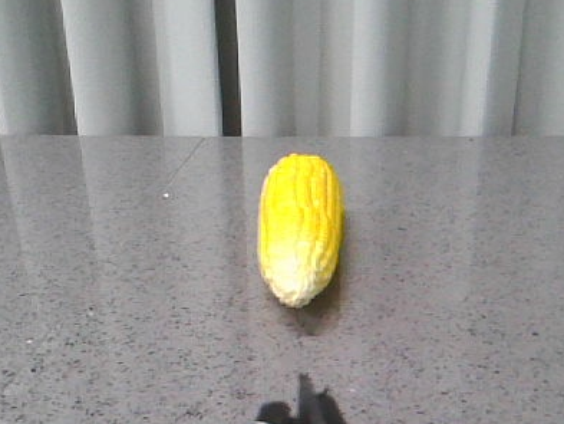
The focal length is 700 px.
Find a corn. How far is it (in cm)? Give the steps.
Location: (302, 226)
Endpoints: (259, 229), (343, 233)
Size in pixels = sqrt((343 - 259)**2 + (233 - 229)**2) = 84 px
True size ~ 4.7 cm
Distance = focal length * true size / size in pixels = 700 * 4.7 / 84 = 39.2 cm
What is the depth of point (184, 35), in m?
0.705
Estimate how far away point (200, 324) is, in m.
0.353
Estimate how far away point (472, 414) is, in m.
0.280
